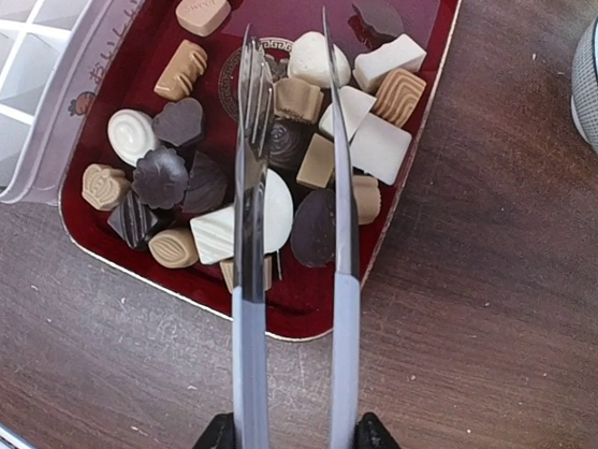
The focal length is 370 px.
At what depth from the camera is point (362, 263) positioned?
0.172 meters

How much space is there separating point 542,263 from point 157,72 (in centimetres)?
25.5

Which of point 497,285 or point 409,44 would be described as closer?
point 409,44

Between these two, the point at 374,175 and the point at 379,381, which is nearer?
the point at 374,175

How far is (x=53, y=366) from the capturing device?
0.627ft

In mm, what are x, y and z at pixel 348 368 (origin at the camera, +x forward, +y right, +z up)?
(89, 13, -37)

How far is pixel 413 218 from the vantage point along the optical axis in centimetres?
18.9

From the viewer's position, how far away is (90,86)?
161mm

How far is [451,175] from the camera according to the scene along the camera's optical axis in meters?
0.188

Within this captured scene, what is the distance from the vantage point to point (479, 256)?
189mm

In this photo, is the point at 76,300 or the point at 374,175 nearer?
the point at 374,175

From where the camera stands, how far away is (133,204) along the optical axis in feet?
0.558

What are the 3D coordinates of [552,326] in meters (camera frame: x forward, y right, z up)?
(0.190, 0.164, -0.064)

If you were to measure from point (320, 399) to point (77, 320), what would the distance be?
154 millimetres

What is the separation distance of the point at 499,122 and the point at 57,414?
0.346 meters

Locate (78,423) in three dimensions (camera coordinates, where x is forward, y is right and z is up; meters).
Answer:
(0.192, -0.151, -0.136)

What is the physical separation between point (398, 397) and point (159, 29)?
25.8 cm

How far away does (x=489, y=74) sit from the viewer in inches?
7.36

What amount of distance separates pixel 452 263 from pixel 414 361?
0.059 meters

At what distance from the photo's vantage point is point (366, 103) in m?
0.162
